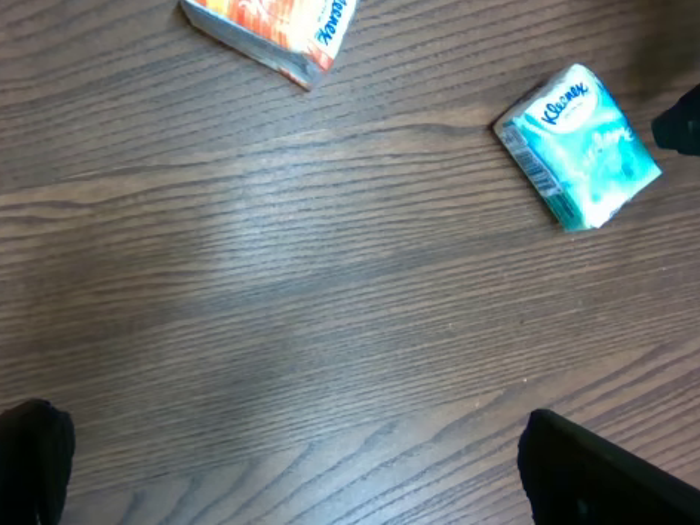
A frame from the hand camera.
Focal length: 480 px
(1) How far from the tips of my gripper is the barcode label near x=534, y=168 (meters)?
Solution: 0.223 m
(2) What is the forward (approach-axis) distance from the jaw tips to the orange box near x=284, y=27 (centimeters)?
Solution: 16.9 cm
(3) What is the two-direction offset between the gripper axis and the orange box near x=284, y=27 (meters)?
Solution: 0.003 m left / 0.071 m up
